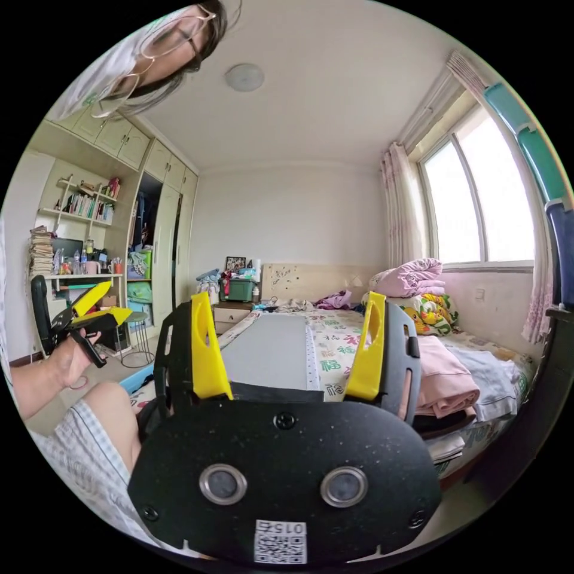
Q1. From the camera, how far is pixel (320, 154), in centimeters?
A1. 223.8

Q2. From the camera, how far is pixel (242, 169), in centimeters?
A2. 255.8

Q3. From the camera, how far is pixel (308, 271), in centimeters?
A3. 257.1

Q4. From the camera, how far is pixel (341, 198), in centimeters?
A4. 246.0

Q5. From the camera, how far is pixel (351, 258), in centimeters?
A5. 252.5

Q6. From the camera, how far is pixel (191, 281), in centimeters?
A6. 272.6

